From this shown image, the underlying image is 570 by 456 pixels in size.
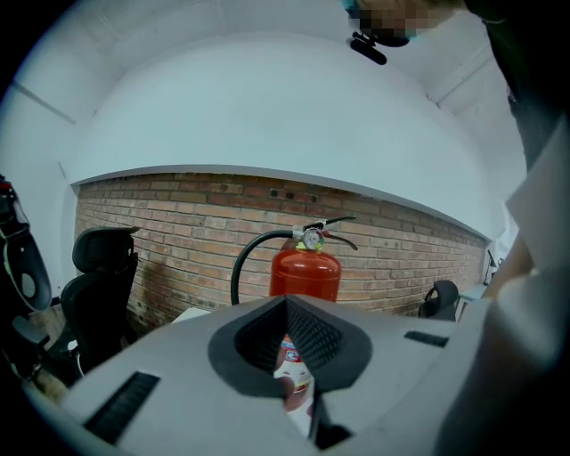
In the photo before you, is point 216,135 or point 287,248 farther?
point 216,135

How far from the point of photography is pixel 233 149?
0.473 meters

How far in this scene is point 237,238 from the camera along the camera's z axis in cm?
60.9

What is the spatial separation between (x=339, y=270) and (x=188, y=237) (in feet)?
2.271

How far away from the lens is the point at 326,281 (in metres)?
0.191

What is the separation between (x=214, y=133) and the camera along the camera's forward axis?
467mm

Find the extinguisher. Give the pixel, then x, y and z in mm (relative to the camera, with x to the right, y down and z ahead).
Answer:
[305,272], at (30, 64, 192)

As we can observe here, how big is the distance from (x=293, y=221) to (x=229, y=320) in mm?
572

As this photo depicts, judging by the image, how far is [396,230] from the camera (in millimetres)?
660

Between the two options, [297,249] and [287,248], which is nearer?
[297,249]

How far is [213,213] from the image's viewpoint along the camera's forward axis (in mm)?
608

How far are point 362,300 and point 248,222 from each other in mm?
728

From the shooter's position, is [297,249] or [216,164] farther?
[216,164]

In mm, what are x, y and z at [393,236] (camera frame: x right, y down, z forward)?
(631, 46, 657)

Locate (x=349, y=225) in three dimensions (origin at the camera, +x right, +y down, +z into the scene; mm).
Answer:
(330, -14, 643)

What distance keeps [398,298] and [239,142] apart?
1214 millimetres

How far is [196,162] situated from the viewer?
0.466 metres

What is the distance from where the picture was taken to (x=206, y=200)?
23.95 inches
